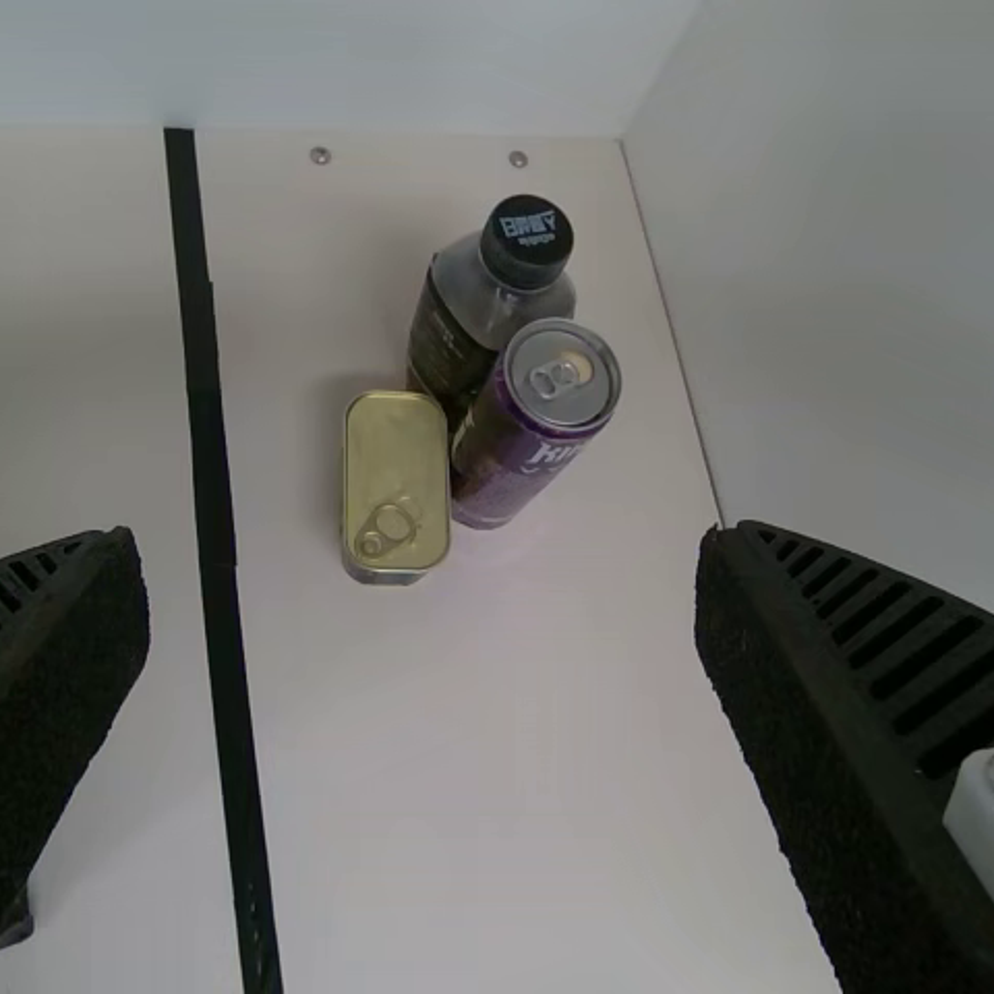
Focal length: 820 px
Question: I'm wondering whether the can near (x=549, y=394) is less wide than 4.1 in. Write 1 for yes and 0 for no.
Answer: 1

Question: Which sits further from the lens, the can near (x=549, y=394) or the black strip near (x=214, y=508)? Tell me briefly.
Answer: My answer is the black strip.

